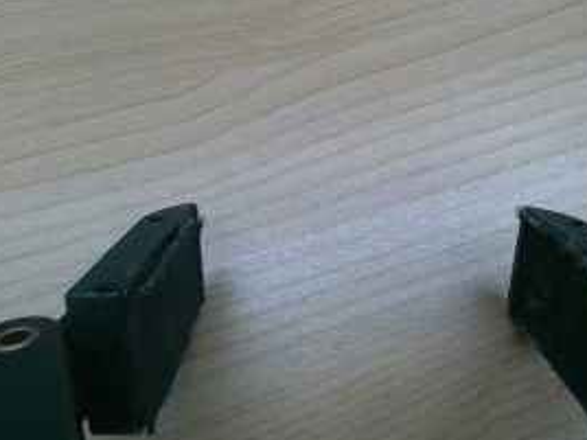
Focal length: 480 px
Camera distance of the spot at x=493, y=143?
approximately 5.2 in
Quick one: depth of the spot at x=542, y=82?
approximately 5.6 in
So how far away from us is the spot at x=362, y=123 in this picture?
approximately 5.3 in
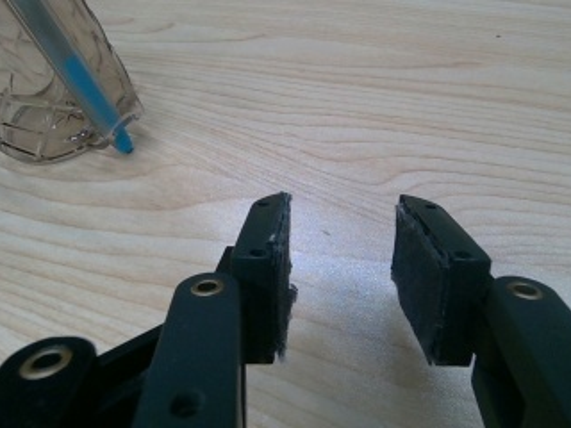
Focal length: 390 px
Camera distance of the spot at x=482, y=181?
approximately 5.4 in
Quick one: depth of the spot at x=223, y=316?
approximately 2.5 in
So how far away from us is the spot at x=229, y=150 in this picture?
approximately 6.8 in
